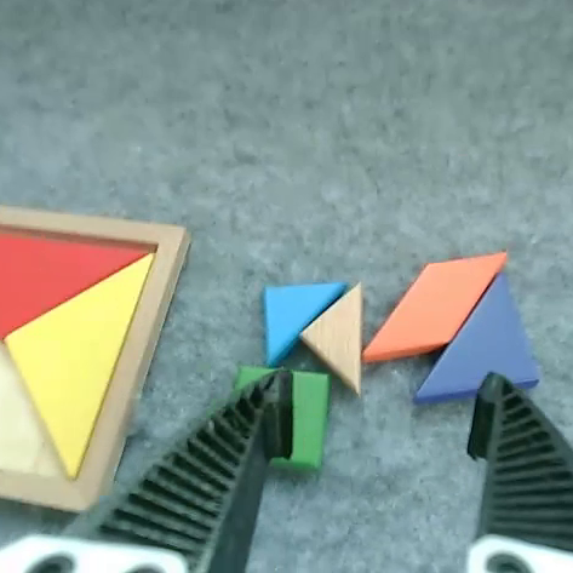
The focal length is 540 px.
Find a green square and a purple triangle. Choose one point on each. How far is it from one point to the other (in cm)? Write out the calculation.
Green square: at (309, 418), depth ~ 19.7 cm
Purple triangle: at (486, 339), depth ~ 20.6 cm
Gap in the image plane ~ 7.2 cm
Depth gap = 20.6 - 19.7 = 0.9 cm
Straight-line distance = sqrt(gap in the image plane**2 + depth gap**2) = sqrt(7.2**2 + 0.9**2) = 7.3 cm
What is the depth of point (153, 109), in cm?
28.8
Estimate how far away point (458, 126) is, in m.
0.27
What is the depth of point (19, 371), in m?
0.21
